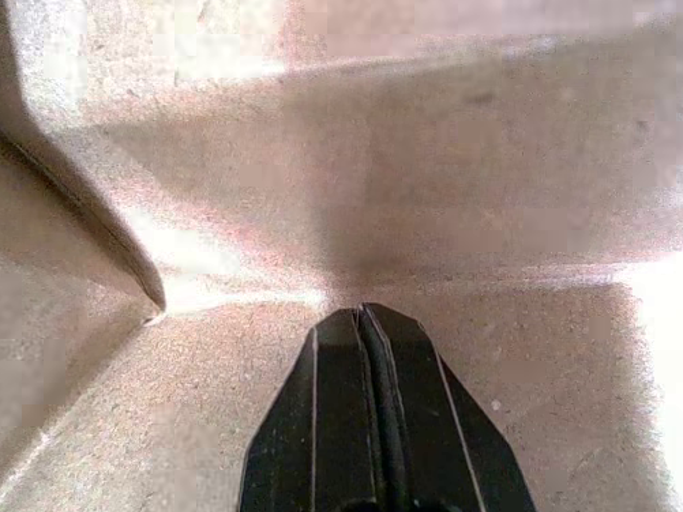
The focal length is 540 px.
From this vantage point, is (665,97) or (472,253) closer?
(665,97)

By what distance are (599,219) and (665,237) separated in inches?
0.54

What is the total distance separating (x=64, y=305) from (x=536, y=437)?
0.081 m

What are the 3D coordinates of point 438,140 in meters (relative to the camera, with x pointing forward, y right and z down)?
(0.067, 0.012, -0.014)

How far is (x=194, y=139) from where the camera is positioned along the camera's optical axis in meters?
0.070

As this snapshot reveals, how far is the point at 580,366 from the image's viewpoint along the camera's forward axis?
0.292ft

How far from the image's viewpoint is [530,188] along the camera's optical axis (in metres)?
0.073

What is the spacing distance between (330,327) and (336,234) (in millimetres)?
22

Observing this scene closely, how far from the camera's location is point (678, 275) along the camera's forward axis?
0.301ft

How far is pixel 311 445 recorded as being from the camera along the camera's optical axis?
62 millimetres

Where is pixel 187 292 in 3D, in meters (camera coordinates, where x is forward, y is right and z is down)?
(0.106, -0.031, 0.007)

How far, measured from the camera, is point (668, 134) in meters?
0.064

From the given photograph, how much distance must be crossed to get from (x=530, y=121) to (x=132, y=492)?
0.083 meters

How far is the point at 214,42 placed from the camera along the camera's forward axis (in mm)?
64

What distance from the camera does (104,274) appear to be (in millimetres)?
97

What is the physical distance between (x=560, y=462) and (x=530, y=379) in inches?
0.53

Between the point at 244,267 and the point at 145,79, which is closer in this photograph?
the point at 145,79

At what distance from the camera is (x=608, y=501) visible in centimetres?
7.9

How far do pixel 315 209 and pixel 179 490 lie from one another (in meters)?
0.051

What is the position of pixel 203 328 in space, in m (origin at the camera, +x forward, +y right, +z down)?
(0.106, -0.028, 0.015)

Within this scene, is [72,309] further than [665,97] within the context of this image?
Yes
